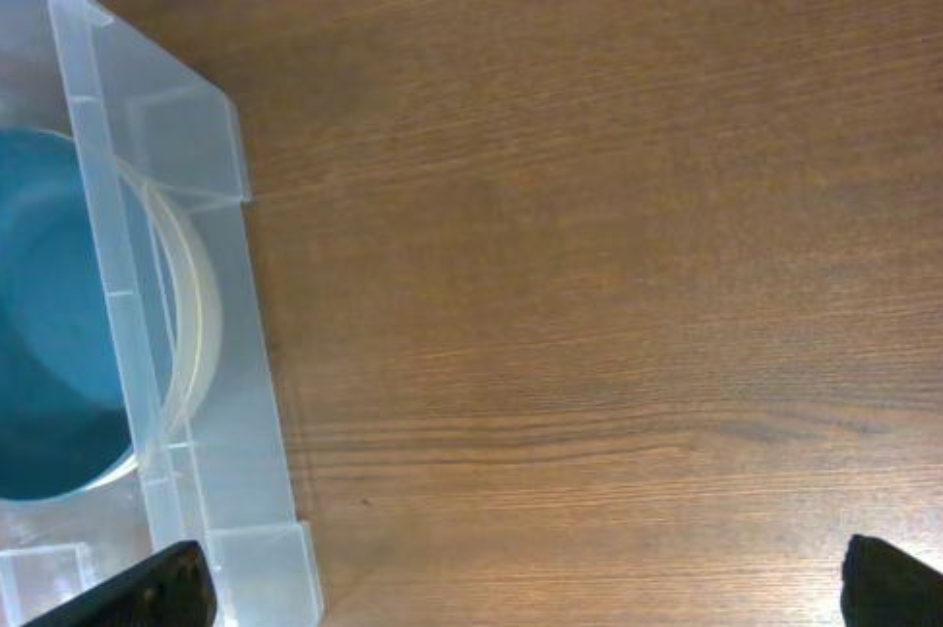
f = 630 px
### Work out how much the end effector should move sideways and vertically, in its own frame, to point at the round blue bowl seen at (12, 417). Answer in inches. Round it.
Left 12 inches and down 5 inches.

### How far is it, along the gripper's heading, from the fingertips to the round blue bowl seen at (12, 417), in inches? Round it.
10 inches.

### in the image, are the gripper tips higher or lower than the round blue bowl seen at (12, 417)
Lower.

